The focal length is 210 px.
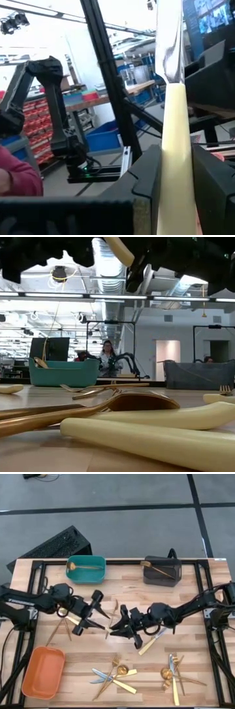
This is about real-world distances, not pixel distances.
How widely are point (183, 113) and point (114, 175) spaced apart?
0.588m

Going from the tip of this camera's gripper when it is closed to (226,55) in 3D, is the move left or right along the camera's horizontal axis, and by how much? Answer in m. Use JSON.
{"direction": "right", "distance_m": 0.049}

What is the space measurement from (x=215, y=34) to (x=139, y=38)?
12.030ft

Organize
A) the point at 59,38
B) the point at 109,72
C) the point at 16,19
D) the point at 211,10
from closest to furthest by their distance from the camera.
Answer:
the point at 109,72, the point at 211,10, the point at 16,19, the point at 59,38

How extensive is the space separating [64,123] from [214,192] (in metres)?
0.653

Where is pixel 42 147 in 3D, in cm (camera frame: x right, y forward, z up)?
(-97.6, 303.0, -40.4)

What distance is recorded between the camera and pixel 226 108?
13.9 cm

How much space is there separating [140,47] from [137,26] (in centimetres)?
42.5

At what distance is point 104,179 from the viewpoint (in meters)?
0.684

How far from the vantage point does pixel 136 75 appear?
2691 millimetres

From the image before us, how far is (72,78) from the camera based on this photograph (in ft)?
14.383

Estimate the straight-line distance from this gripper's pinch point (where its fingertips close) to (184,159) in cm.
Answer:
1.4

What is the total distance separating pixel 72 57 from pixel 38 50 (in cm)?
69.3

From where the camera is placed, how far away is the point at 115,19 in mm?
4258

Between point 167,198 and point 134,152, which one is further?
point 134,152

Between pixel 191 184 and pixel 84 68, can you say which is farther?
pixel 84 68

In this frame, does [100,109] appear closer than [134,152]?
No

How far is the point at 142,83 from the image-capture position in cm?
268.5

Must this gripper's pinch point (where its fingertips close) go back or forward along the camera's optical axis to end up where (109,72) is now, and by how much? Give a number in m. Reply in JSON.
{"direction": "forward", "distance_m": 0.449}

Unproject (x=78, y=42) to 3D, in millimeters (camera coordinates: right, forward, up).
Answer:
(-719, 4254, 1432)

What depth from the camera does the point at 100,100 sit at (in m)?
2.223

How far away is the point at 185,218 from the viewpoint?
0.258ft

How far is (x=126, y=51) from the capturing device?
174.40 inches

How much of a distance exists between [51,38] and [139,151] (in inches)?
177.77

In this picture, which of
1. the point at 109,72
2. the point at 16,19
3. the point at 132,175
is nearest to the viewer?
the point at 132,175

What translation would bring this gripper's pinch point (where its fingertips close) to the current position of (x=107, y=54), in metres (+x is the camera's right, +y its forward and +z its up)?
(-0.054, 0.446, 0.179)

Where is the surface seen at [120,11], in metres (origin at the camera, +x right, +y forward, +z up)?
(0.083, 4.218, 2.077)
